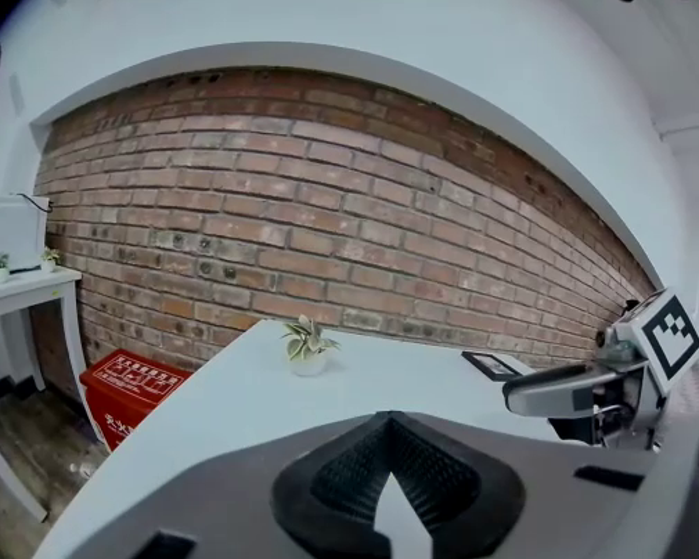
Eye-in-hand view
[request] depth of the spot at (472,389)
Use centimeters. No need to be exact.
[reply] About 32 centimeters from the camera.
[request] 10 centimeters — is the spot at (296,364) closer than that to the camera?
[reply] No
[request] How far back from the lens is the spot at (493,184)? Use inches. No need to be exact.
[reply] I'd say 21 inches.
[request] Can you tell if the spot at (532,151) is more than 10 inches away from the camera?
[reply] Yes
